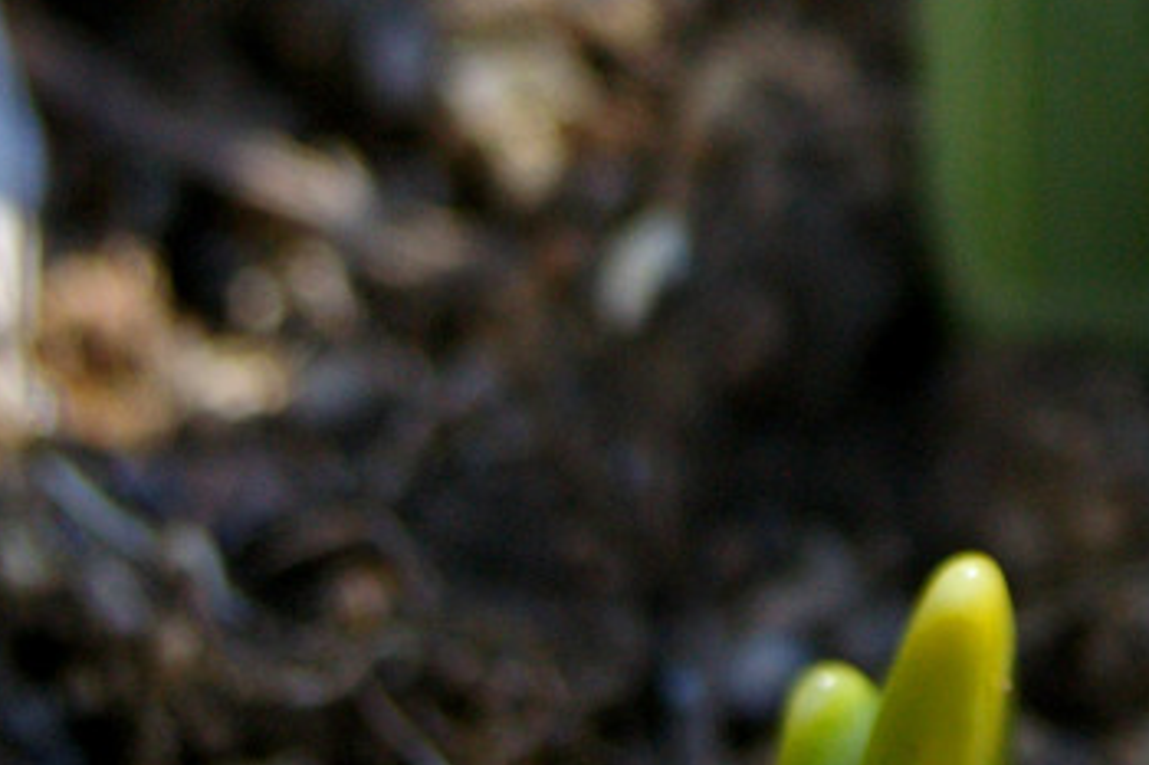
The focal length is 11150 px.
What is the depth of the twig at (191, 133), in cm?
64.3
